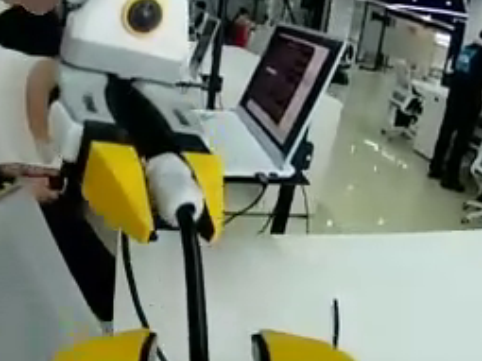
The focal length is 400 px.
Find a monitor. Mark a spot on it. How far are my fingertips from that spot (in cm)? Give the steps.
Where the fingertips would meet: pixel (221, 341), depth ≈ 12.5 cm
Monitor: pixel (299, 61), depth ≈ 74.3 cm
Ahead = object depth − fingertip depth = 74.3 − 12.5 = 61.8 cm
Right of the fingertips ≈ 16.9 cm
Down from the fingertips ≈ -25.0 cm
Straight-line distance = √(ahead² + right² + down²) = √(61.8² + 16.9² + (-25.0)²) = 68.8 cm
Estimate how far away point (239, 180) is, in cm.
67.0
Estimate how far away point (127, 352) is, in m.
0.090
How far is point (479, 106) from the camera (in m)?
3.084
